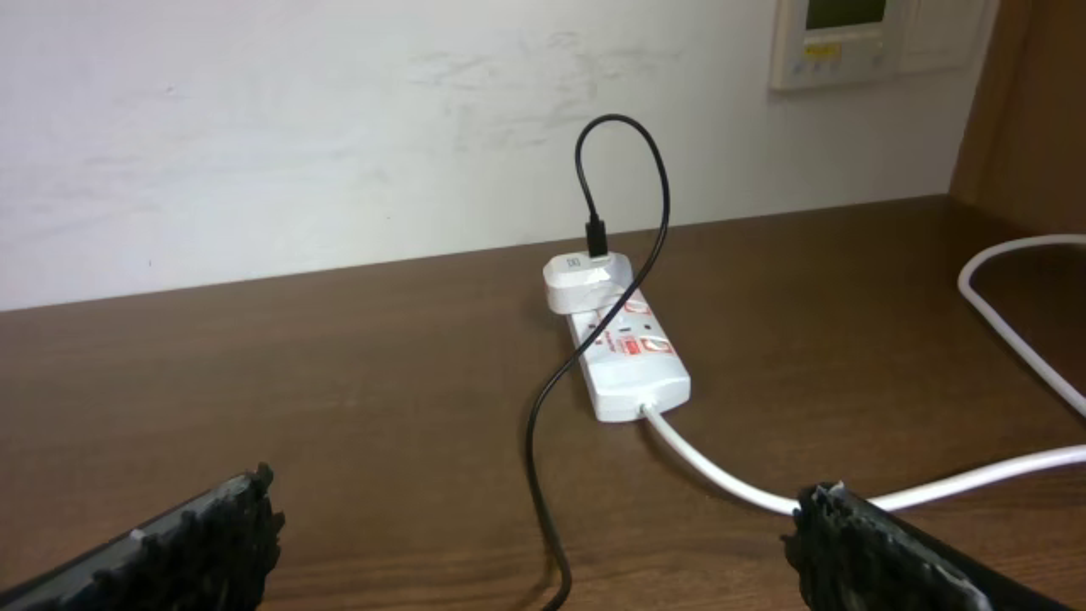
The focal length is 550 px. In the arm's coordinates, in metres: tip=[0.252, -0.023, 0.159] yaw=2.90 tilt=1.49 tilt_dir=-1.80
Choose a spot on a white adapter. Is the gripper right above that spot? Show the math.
White adapter: pixel (632, 365)
Where the gripper would land: below the picture
Error right in the picture ≈ 0.047 m
Error up in the picture ≈ 0.237 m
Picture right, in the arm's axes = (cos(yaw), sin(yaw)) = (cos(2.90), sin(2.90)) = (-0.971, 0.239)
Picture up, in the arm's axes = (-sin(yaw), cos(yaw)) = (-0.239, -0.971)
Move = error right × picture right + error up × picture up = 0.047 × (-0.971, 0.239) + 0.237 × (-0.239, -0.971) = (-0.102, -0.219) m
New position = tip + move = (0.252, -0.023) + (-0.102, -0.219) = (0.150, -0.242) m
Distance to move = √((-0.102)² + (-0.219)²) = 0.242 m
Lined up (within 0.02 m)? 0.242 ≥ 0.02, so no
